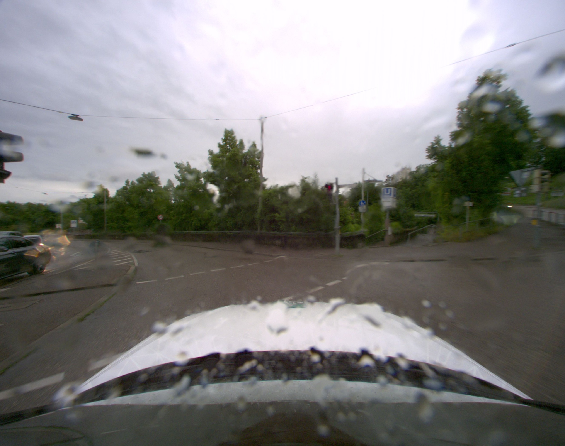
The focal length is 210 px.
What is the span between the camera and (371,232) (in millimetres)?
16809

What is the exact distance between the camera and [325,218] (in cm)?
1296

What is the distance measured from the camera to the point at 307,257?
9.03 metres

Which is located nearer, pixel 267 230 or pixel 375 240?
pixel 267 230

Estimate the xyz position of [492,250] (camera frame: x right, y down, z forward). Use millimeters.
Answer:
(8197, 1118, 8400)

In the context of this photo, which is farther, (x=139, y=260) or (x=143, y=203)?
(x=143, y=203)

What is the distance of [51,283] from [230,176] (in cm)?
1244

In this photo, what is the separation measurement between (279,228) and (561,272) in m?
11.9

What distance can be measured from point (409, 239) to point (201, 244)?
18885 mm

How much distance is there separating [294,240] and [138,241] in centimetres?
2335

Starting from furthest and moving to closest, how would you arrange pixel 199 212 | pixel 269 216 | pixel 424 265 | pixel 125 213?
pixel 125 213, pixel 199 212, pixel 269 216, pixel 424 265

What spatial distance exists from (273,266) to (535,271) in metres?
7.30

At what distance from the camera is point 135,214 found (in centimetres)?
2992

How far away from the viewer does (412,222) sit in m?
41.3

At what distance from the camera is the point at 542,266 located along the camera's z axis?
5.97 m

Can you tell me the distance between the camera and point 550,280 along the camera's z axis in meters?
4.79

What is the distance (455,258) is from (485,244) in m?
4.15

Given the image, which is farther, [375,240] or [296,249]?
[375,240]

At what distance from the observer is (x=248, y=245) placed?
48.2ft

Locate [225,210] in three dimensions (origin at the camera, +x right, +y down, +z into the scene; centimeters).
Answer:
(-577, -109, 1988)

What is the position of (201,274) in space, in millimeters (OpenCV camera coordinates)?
(-2817, 1733, 6982)

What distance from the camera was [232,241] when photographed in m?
17.3

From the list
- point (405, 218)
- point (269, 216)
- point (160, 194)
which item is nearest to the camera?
point (269, 216)
